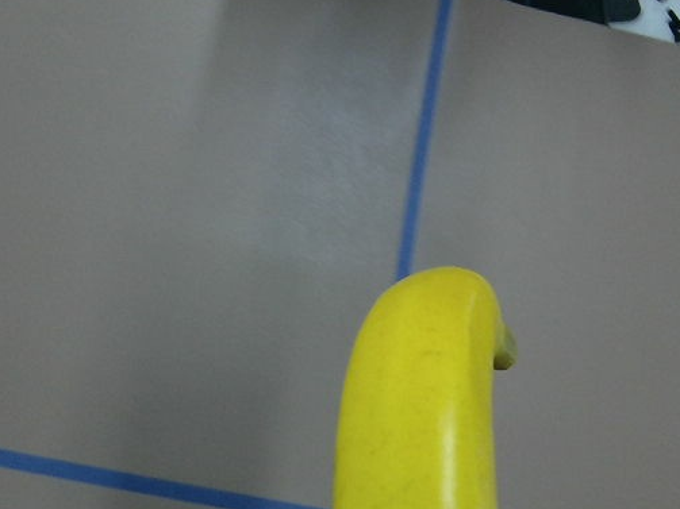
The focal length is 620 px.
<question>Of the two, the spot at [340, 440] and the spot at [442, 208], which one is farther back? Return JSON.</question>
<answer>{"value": "spot at [442, 208]"}</answer>
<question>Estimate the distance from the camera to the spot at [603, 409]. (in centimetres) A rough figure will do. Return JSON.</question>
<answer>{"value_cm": 43}</answer>
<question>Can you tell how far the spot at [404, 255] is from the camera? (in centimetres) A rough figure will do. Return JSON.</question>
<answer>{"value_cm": 44}</answer>
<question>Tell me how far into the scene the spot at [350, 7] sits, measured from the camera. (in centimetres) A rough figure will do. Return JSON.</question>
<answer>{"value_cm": 49}</answer>
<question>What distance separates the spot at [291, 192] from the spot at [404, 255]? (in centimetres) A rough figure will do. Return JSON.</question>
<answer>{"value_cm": 9}</answer>
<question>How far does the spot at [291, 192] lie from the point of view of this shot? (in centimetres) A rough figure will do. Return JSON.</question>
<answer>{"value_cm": 45}</answer>
